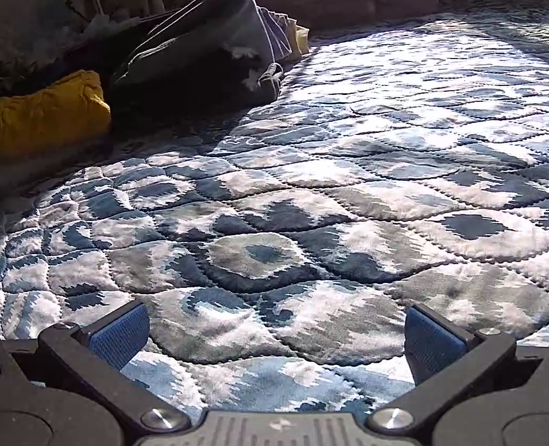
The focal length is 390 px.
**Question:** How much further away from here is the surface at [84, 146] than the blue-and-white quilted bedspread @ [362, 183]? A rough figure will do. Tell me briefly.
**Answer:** Approximately 22 cm.

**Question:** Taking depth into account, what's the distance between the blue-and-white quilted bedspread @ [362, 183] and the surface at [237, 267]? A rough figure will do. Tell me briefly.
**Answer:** Roughly 10 cm in a straight line.

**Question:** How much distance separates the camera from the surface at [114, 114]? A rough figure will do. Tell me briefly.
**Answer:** Close to 50 cm.

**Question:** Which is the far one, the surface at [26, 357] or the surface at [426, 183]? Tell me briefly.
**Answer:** Looks like the surface at [426, 183].

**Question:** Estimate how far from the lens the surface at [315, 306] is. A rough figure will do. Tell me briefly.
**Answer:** Depth: 17 cm.

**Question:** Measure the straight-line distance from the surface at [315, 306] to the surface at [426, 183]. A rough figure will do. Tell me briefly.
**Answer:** Somewhere around 11 cm.

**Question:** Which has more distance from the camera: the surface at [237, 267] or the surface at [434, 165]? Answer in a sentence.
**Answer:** It would be the surface at [434, 165].

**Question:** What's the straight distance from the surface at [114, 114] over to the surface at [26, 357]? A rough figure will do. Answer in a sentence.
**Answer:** I get 49 cm.

